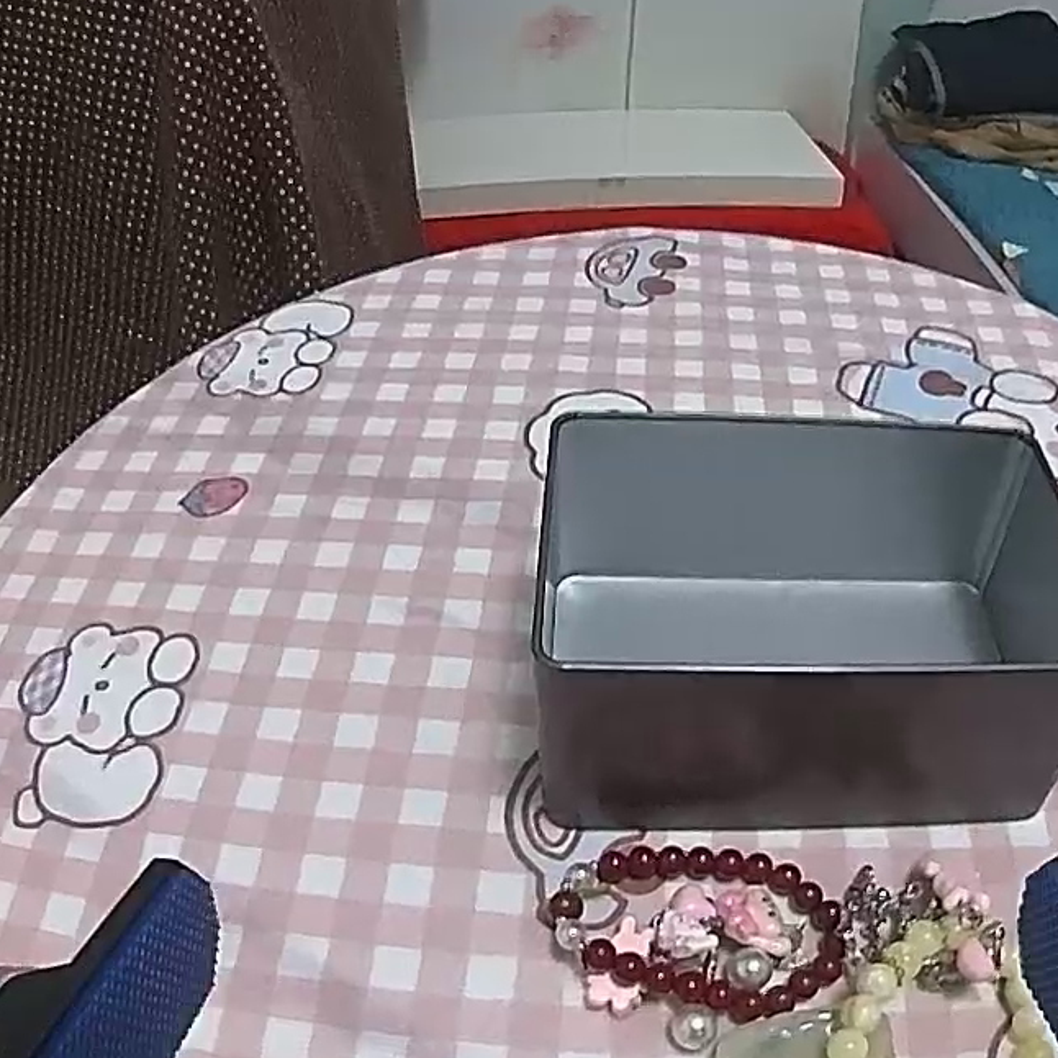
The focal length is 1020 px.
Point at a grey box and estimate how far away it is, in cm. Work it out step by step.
Pixel: (783, 621)
Opposite edges: (828, 826), (833, 422)
Apparent size = sqrt((833 - 828)^2 + (826 - 422)^2) = 404 px
Physical size: about 11.8 cm
Distance from the camera = focal length * physical size / apparent size = 1020 * 11.8 / 404 = 29.8 cm
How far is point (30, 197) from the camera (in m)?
0.767
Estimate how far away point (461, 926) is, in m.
0.250
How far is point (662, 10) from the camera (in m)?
1.433
